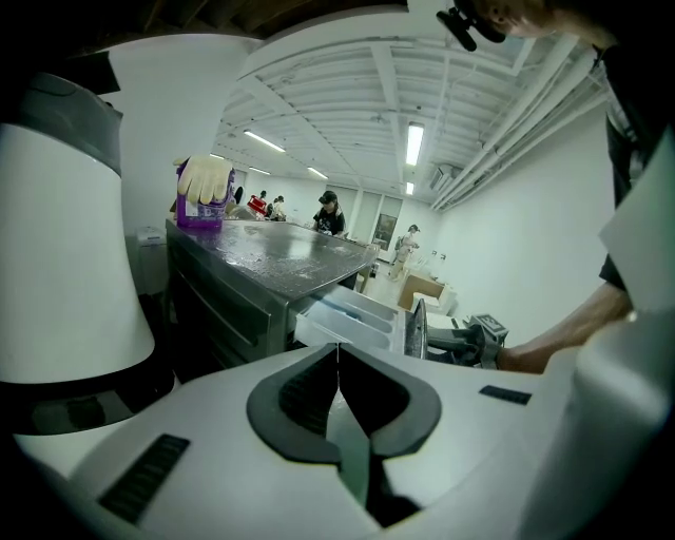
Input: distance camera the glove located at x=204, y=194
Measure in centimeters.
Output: 29.7 centimeters.
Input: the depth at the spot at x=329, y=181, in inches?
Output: 182.6 inches.
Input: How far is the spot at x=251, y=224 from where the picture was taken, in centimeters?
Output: 56.4 centimeters.
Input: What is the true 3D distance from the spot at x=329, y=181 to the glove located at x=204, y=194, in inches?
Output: 198.3 inches.
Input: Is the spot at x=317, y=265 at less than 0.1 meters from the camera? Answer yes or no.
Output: No.
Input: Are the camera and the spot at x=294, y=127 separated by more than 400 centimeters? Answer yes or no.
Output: No.
